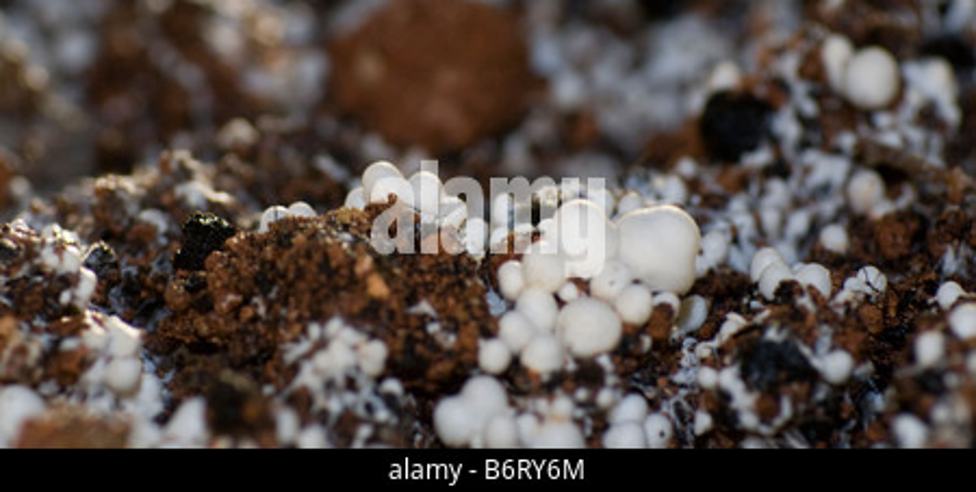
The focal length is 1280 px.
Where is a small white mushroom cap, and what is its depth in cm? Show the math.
Pixel: (660, 248)
Opposite edges: (638, 211), (686, 291)
Size in the image = √((686 - 638)² + (291 - 211)²) = 93 px
Real size ≈ 1.5 cm
Distance from the camera = focal length × real size / size in the image = 1280 × 1.5 / 93 = 20.6 cm
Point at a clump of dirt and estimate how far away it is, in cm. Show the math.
Pixel: (322, 289)
Opposite edges: (170, 306), (486, 306)
Size in the image = 486 - 170 = 316 px
Real size ≈ 5.1 cm
Distance from the camera = focal length × real size / size in the image = 1280 × 5.1 / 316 = 20.7 cm
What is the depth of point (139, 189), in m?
0.254
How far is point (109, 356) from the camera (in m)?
0.200
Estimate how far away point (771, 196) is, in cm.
26.0
